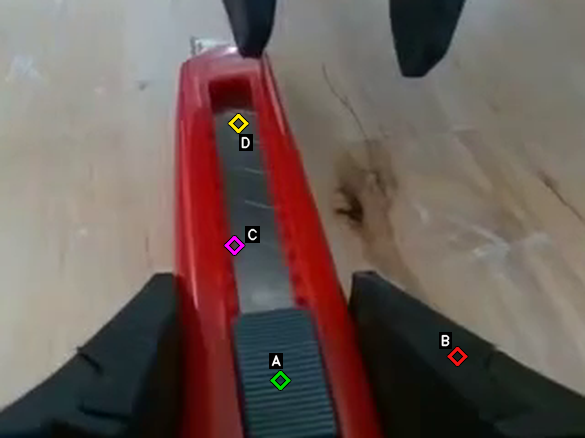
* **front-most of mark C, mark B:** Mark B.
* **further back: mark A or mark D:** Mark D.
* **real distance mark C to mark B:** 43 mm.
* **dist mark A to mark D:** 62 mm.
